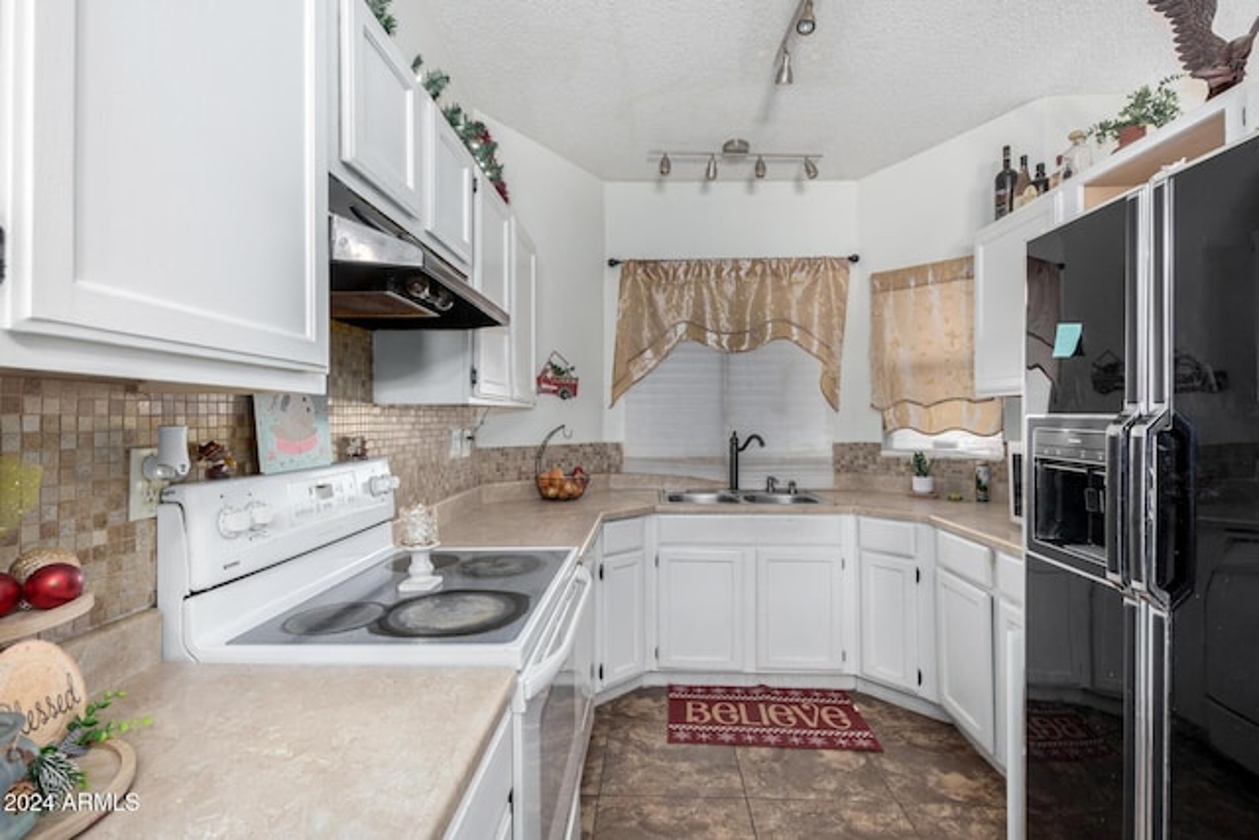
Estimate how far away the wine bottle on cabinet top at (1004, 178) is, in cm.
261.3
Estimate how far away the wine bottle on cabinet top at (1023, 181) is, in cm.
249.0
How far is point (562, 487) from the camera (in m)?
2.998
